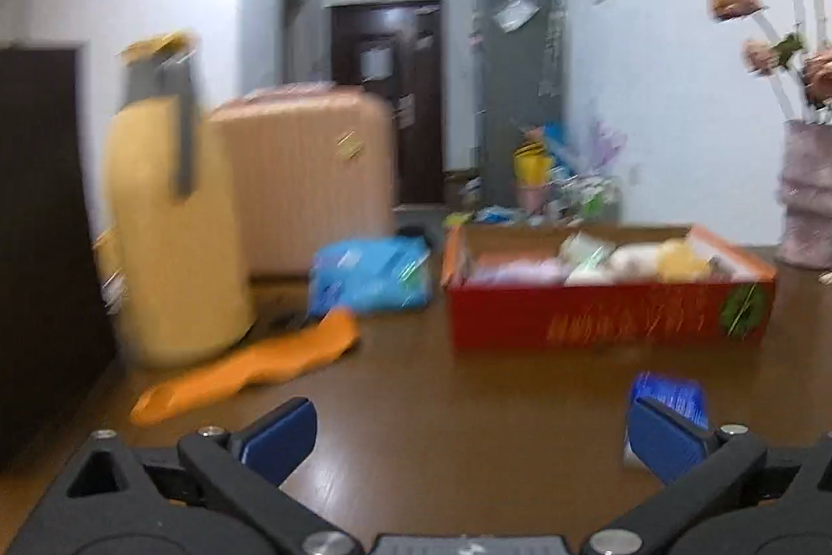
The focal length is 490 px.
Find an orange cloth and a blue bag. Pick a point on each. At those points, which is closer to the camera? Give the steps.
Orange cloth: pixel (246, 372), depth ≈ 39.7 cm
Blue bag: pixel (370, 271), depth ≈ 52.8 cm
Depths: 39.7 < 52.8
Closer: orange cloth
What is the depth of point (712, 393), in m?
0.37
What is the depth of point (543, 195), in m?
2.71
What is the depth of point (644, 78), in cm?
180.7
